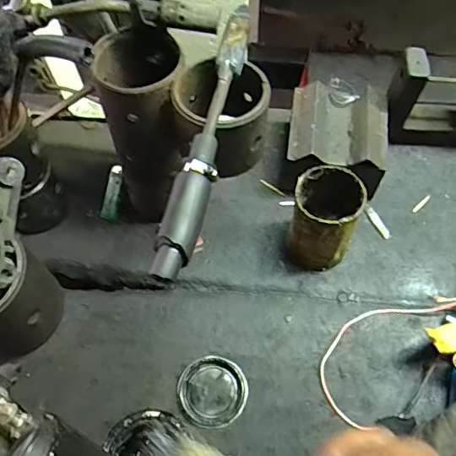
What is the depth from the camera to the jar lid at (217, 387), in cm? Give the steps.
Edges: (212, 354), (212, 428)
Real size across the line of sight ~ 8.2 cm
Size in pixels = 428 - 354 = 74 px
Focal length ~ 490 px
Depth = focal length * real size / size in pixels = 490 * 8.2 / 74 = 54.3 cm
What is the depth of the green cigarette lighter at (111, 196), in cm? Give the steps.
Edges: (119, 165), (106, 220)
Real size across the line of sight ~ 7.6 cm
Size in pixels = sqrt((119 - 106)**2 + (220 - 165)**2) = 57 px
Depth = focal length * real size / size in pixels = 490 * 7.6 / 57 = 65.3 cm
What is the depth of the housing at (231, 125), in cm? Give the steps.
Edges: (247, 61), (247, 171)
Real size across the line of sight ~ 10.4 cm
Size in pixels = 171 - 61 = 110 px
Depth = focal length * real size / size in pixels = 490 * 10.4 / 110 = 46.3 cm
